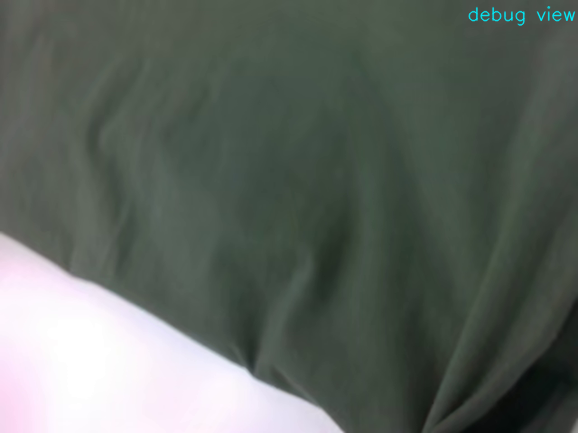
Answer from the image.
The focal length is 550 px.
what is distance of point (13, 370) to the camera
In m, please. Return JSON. {"result_m": 0.408}
